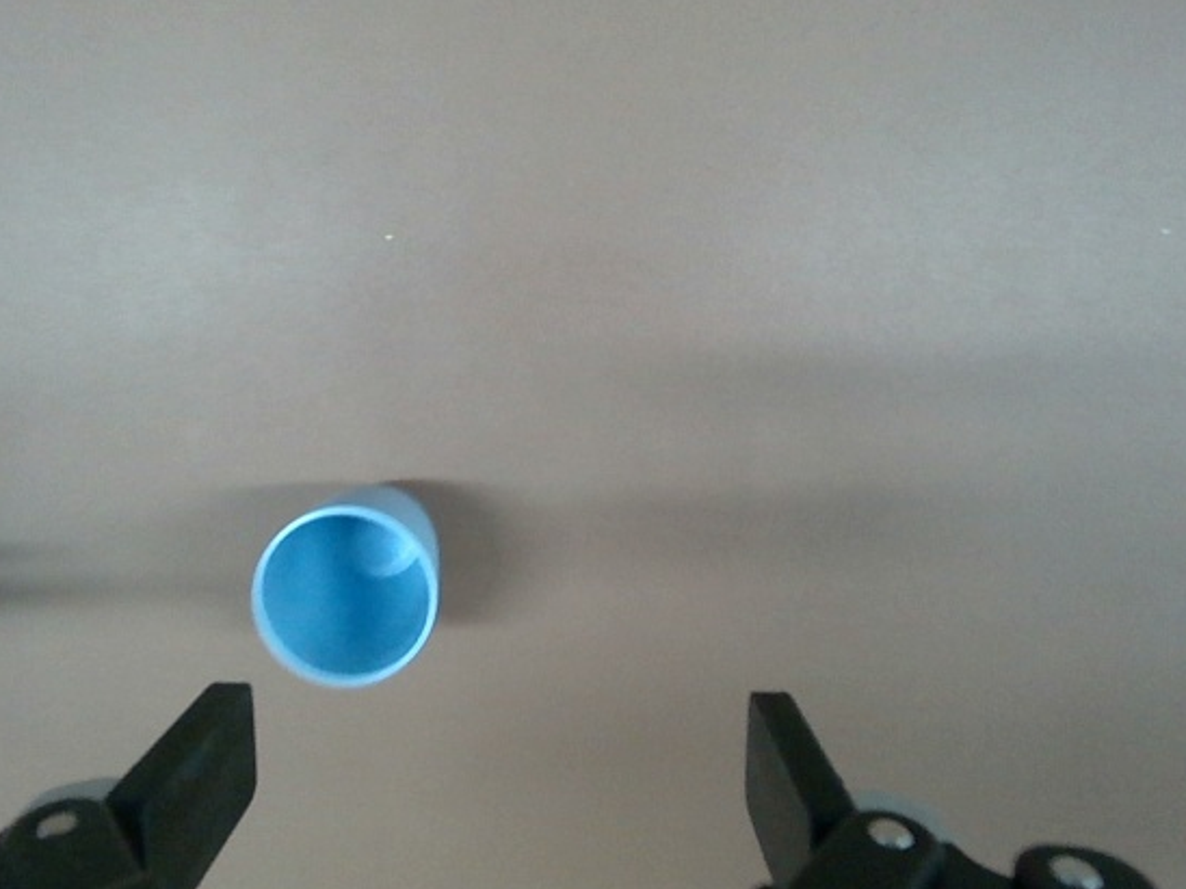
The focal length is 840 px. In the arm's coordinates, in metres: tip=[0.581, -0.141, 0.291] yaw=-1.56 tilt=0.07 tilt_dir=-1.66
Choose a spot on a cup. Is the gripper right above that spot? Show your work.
Cup: pixel (343, 595)
Spot straight below the gripper: (499, 482)
Gap right in the picture: about -0.084 m
Gap up in the picture: about -0.054 m
Picture right, in the arm's axes = (cos(yaw), sin(yaw)) = (cos(-1.56), sin(-1.56)) = (0.011, -1.000)
Picture up, in the arm's axes = (-sin(yaw), cos(yaw)) = (1.000, 0.011)
Move = gap right * picture right + gap up * picture up = -0.084 * (0.011, -1.000) + (-0.054) * (1.000, 0.011) = (-0.055, 0.083) m
Goal = tip + move = (0.581, -0.141) + (-0.055, 0.083) = (0.526, -0.058) m
Distance to move = sqrt((-0.055)^2 + 0.083^2) = 0.100 m
Lined up (within 0.02 m)? 0.100 >= 0.02, so no
